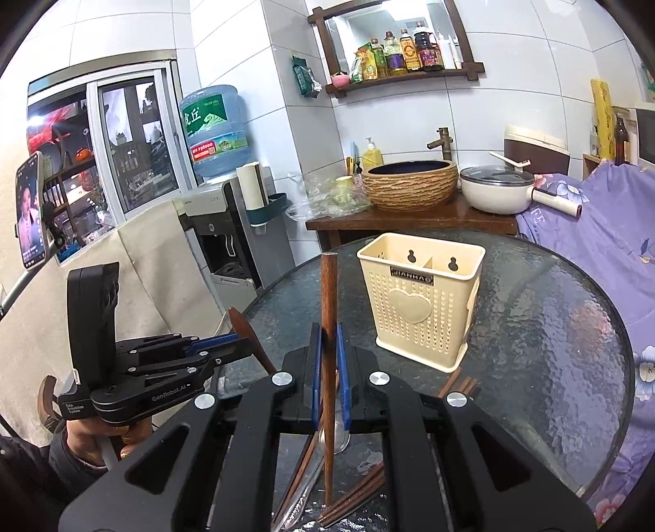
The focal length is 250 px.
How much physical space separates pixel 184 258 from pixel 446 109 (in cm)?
139.6

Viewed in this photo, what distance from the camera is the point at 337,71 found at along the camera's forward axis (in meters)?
1.003

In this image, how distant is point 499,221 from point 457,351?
1.917 ft

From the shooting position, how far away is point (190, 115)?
0.760 metres

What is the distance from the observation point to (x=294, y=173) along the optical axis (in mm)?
994

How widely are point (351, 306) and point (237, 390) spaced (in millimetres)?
257

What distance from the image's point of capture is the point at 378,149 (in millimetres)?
1130

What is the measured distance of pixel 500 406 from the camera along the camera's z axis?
0.707 feet

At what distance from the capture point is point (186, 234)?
1046 millimetres

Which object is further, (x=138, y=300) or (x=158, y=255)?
(x=158, y=255)

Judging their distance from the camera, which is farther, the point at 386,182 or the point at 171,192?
the point at 171,192

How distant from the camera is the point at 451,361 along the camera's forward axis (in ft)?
0.920

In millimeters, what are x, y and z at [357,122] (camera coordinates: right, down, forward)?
(156, -719, 1134)

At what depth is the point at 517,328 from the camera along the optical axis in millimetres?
306

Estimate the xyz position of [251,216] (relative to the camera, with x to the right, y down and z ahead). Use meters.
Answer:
(-0.287, -0.181, 0.916)

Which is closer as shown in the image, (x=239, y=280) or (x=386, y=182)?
(x=386, y=182)

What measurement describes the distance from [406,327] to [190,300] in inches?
42.84

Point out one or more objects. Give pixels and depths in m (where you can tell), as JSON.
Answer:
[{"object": "holder", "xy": [421, 303], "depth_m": 0.267}, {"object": "metal spoon", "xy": [339, 433]}, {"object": "single brown chopstick", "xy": [328, 286], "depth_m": 0.117}, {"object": "stand", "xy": [50, 219]}]
